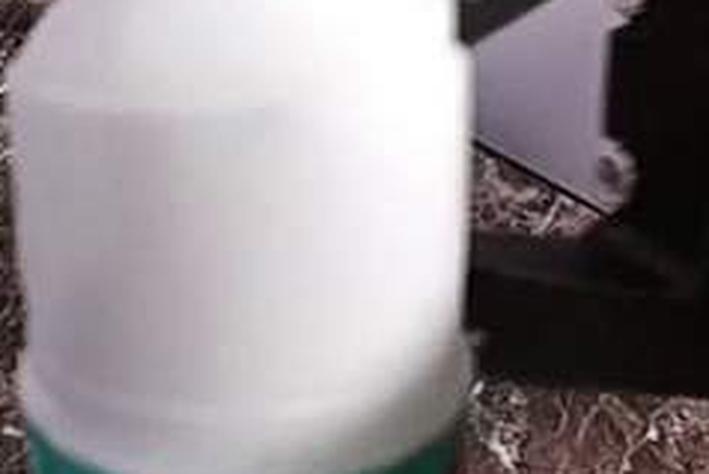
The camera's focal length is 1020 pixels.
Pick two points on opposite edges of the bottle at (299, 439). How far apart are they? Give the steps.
Physical span: about 2.1 cm
Endpoints: (31, 439), (460, 439)
Span in pixels = 460 - 31 = 429 px
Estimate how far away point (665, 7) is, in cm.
9.3
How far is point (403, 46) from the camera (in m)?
0.044
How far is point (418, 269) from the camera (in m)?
0.047
